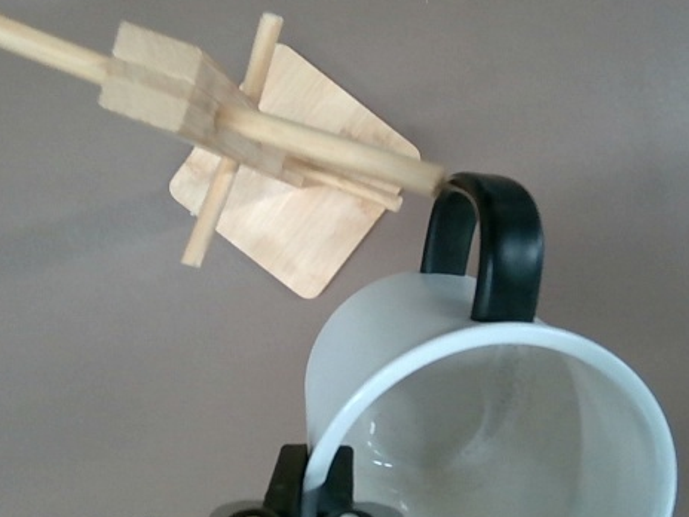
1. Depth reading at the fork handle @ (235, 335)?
fork handle not found
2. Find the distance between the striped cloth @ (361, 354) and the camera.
not in the image
3. Check whether the camera can see a peg. (yes/no)
yes
4. How far off is the spot at pixel (89, 416) from whoever took this picture?
~0.526 m
